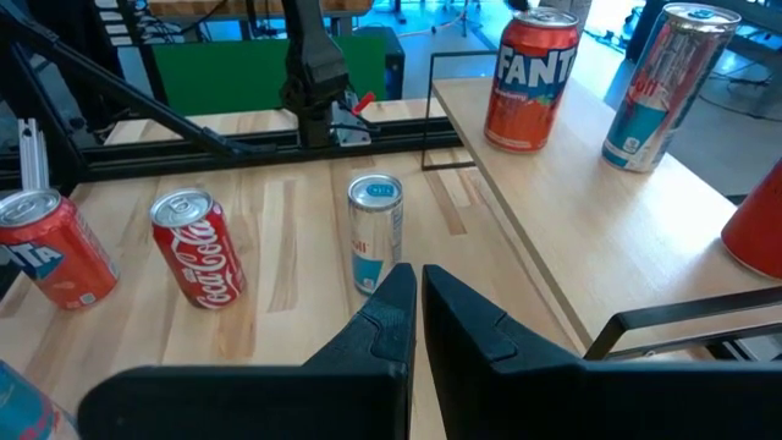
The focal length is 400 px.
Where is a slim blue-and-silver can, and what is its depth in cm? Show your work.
Position in the image: (375, 188)
Opposite edges: (351, 234), (401, 234)
Span in the image = 401 - 351 = 50 px
Actual span ~ 4.8 cm
Depth = focal length * actual span / span in the image = 400 * 4.8 / 50 = 38.4 cm
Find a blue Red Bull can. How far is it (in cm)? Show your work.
Position in the image: (693, 31)
Opposite edges: (637, 67), (693, 99)
Span in the image = sqrt((693 - 637)**2 + (99 - 67)**2) = 64 px
Actual span ~ 5.0 cm
Depth = focal length * actual span / span in the image = 400 * 5.0 / 64 = 31.2 cm
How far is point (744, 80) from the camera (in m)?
2.806
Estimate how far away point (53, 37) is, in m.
0.474
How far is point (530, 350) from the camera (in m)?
0.062
